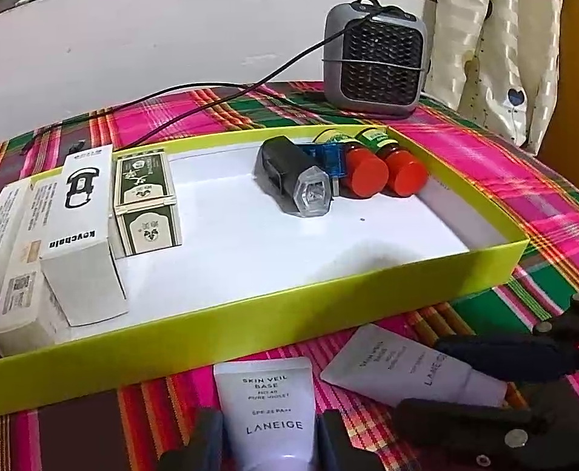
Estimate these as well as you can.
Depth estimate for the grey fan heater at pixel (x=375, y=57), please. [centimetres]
Its depth is about 38 centimetres.
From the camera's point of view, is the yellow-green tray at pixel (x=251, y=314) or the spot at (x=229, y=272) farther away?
The spot at (x=229, y=272) is farther.
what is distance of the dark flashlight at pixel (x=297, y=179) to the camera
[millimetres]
206 millimetres or so.
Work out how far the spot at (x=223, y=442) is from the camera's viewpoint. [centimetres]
The camera is 11 centimetres from the spot at (x=223, y=442).
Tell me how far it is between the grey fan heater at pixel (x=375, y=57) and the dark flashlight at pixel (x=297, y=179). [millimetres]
I'd say 260 millimetres.
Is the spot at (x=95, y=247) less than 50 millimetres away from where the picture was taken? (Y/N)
N.
